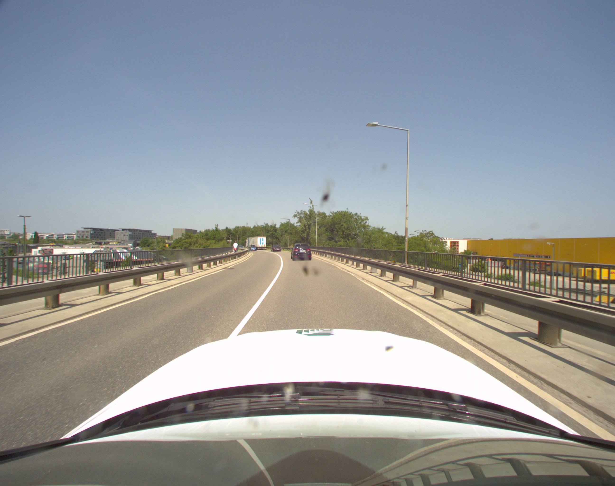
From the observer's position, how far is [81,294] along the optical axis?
21.5ft

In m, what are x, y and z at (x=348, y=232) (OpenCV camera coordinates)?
(6.76, -1.73, 42.31)

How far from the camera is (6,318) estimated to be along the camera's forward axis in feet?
14.9

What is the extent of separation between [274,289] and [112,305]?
13.9 ft

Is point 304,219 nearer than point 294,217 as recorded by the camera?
Yes

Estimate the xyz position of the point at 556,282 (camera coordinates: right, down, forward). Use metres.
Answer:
(6.03, 1.00, 5.67)

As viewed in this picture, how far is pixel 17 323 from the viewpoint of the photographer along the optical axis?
4.34 meters

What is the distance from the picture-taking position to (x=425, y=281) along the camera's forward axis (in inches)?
233

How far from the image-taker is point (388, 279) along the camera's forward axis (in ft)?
29.6

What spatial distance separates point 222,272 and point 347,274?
710cm

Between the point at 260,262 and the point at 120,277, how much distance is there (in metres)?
13.3

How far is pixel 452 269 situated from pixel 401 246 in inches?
1470

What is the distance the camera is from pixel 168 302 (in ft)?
20.4

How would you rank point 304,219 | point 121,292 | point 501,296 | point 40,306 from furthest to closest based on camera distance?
point 304,219
point 121,292
point 40,306
point 501,296

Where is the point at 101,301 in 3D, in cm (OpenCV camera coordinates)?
(-552, 154, 603)

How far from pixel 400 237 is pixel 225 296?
4770cm

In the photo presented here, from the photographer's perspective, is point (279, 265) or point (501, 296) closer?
point (501, 296)

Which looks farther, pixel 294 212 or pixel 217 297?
pixel 294 212

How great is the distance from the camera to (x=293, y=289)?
7.70 m

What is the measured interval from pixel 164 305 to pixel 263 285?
11.0 ft

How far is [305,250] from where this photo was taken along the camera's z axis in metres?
20.6

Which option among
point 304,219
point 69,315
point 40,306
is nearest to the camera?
point 69,315

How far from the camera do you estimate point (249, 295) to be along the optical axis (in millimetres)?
6819
